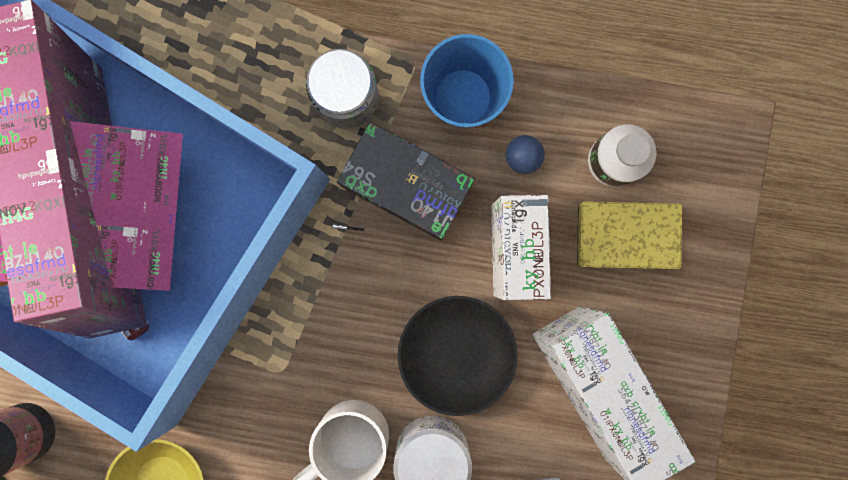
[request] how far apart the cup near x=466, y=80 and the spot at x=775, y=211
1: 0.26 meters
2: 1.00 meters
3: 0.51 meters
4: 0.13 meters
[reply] 2
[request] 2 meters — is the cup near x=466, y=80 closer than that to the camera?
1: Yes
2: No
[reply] 1
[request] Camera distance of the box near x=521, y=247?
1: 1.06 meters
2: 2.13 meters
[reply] 1
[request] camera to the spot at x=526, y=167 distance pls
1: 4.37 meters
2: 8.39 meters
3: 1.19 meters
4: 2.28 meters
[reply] 3
